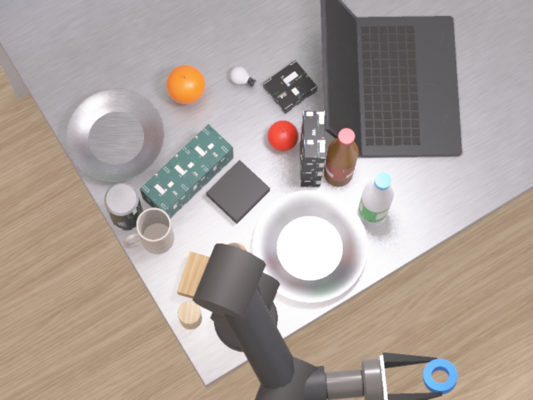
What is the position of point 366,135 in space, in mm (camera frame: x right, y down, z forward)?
(205, -132, 2534)

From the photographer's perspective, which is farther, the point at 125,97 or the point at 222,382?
the point at 222,382

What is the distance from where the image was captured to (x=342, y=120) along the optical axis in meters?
2.439

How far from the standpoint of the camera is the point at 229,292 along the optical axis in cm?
208.9

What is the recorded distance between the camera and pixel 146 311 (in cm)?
313.0

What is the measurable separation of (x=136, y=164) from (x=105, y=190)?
0.081 meters

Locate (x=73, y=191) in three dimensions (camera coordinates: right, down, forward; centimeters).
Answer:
(-50.1, -2.3, 321.4)

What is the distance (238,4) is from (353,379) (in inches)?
34.26

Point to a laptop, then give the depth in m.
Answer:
(391, 82), 2.568 m

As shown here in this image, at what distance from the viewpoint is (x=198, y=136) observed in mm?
2468

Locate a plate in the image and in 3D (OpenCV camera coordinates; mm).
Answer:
(115, 135), at (-310, -132, 2538)

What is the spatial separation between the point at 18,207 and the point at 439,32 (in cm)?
122.7

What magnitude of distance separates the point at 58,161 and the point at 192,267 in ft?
3.029

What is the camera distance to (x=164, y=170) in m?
2.448

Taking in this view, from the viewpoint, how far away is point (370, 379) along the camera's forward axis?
2.193 meters

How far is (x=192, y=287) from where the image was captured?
2426mm

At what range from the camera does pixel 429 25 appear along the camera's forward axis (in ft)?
8.544

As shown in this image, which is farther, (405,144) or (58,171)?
(58,171)

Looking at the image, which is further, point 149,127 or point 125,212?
point 149,127
